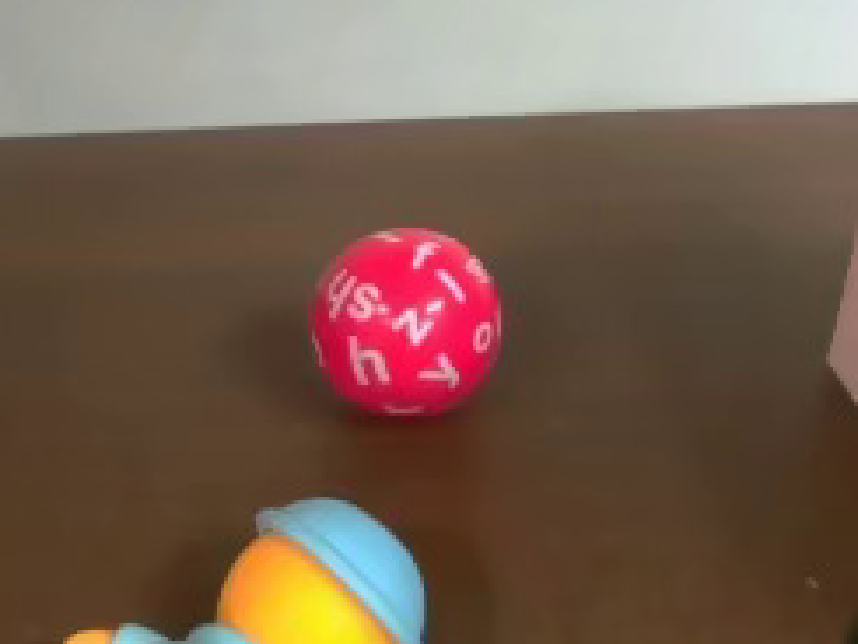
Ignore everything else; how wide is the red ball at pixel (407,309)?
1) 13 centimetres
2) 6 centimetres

2)

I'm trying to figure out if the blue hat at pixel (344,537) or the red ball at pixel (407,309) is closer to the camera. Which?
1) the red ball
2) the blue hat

2)

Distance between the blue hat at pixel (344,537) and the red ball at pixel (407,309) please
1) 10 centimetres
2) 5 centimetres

1)

